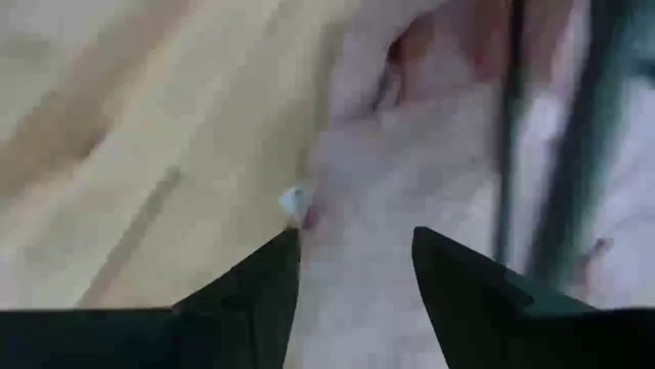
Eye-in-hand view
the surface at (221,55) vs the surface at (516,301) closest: The surface at (516,301).
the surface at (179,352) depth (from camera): 4 centimeters.
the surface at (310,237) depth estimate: 24 centimeters.
